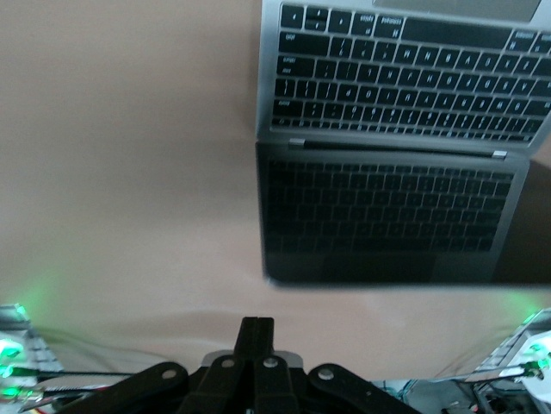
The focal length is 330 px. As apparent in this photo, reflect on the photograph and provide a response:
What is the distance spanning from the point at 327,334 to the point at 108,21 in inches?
20.46

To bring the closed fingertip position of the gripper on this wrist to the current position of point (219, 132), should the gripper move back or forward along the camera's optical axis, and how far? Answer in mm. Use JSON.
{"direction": "forward", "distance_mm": 156}

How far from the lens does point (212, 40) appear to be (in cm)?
26.9

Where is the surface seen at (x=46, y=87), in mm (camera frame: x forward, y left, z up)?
(283, 198, 106)

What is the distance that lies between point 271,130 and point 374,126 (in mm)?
99

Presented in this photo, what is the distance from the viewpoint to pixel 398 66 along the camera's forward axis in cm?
28.7

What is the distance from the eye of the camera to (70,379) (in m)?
0.575

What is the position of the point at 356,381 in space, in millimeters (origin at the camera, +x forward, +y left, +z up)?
(106, -25, -54)

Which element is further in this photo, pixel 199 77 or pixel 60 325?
pixel 60 325

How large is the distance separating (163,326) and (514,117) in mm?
529

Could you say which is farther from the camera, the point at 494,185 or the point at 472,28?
the point at 494,185

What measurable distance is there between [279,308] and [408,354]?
310mm

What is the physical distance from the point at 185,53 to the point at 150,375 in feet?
0.820

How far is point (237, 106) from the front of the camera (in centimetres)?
30.5

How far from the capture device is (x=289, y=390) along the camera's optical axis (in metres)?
0.096

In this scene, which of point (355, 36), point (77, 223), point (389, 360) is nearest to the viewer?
point (355, 36)

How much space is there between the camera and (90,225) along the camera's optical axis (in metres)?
0.381

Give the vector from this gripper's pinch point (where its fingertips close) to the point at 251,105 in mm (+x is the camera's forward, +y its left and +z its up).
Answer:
(141, 14, 158)

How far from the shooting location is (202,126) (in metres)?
0.315

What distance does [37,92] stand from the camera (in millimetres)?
286

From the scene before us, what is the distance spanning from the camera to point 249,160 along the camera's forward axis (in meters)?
0.343

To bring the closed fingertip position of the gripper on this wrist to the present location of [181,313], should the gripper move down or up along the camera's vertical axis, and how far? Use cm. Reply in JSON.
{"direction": "down", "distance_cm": 9.2}

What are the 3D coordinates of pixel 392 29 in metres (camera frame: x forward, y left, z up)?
(0.267, -0.092, 0.146)

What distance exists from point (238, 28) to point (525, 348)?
0.737 meters

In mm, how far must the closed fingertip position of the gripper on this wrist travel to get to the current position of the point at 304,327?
408

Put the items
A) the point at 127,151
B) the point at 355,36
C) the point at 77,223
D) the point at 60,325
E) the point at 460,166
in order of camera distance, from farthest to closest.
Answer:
the point at 60,325 → the point at 77,223 → the point at 460,166 → the point at 127,151 → the point at 355,36

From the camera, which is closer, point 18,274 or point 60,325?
point 18,274
